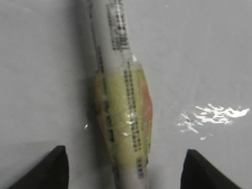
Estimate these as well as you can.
Input: Tell me how far the end effector's fingertips are from the marker located at (121, 114). I need it in millimeters. Digits only.
Output: 28
